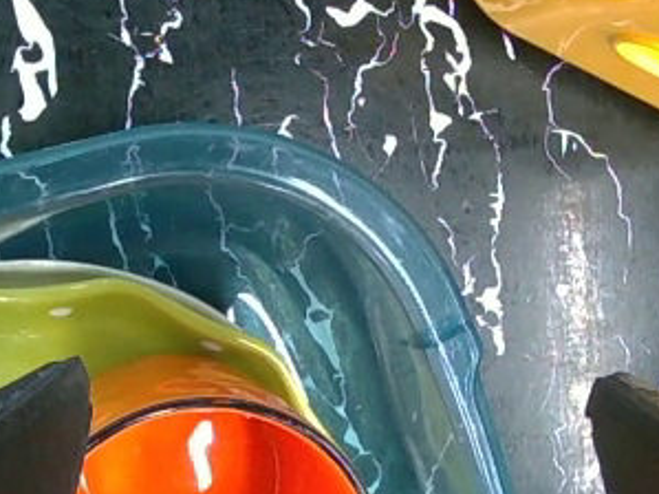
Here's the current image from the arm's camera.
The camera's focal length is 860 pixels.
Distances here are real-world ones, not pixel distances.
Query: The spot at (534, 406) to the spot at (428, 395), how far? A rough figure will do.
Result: around 10 cm
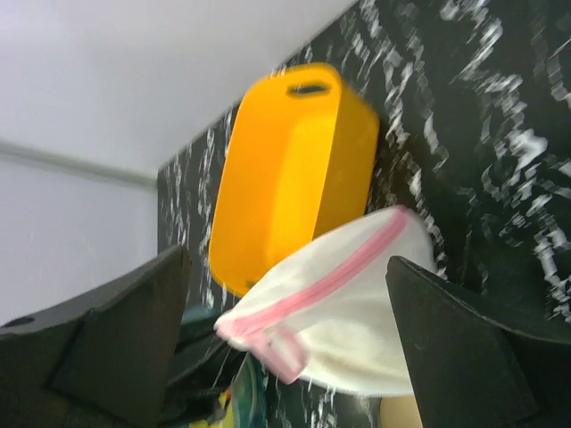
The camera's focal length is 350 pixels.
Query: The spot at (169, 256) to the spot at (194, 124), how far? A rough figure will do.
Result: around 77 cm
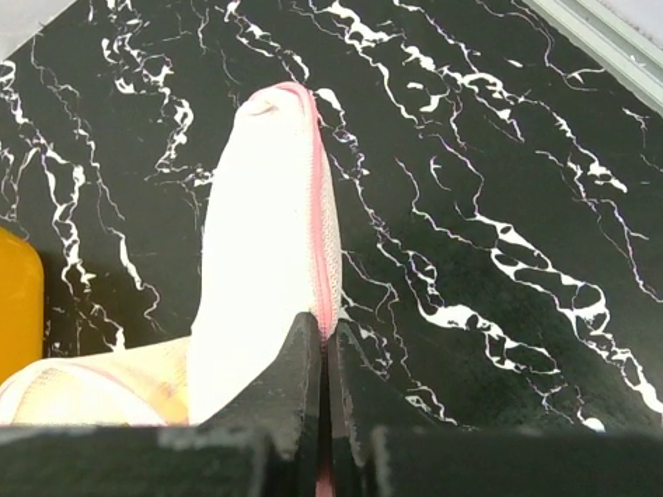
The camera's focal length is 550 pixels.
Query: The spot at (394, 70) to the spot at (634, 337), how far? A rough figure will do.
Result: around 24 cm
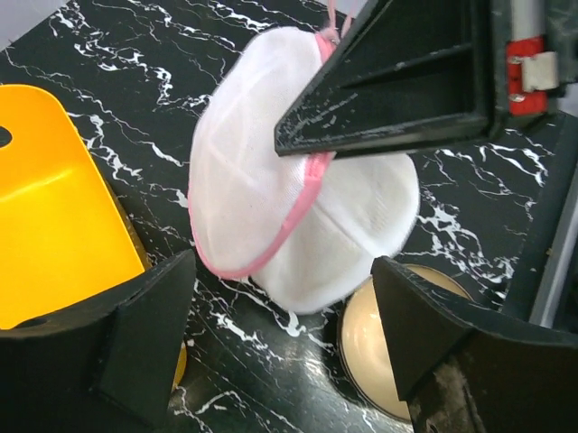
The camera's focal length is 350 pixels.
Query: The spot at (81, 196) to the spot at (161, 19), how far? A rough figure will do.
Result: around 30 cm
